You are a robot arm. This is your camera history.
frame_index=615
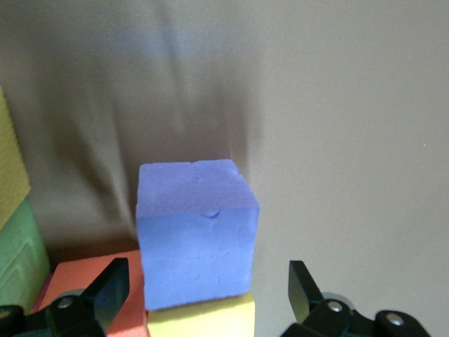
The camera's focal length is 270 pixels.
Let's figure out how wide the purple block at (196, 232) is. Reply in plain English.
My estimate is 0.055 m.
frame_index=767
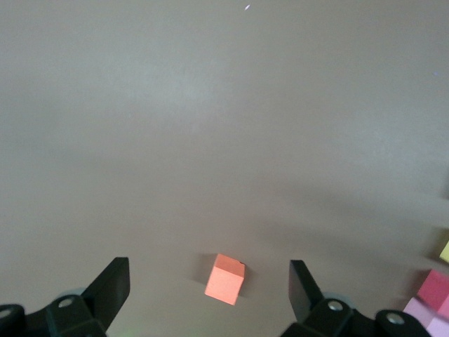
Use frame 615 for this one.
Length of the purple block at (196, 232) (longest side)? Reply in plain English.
It measures roughly 0.079 m.
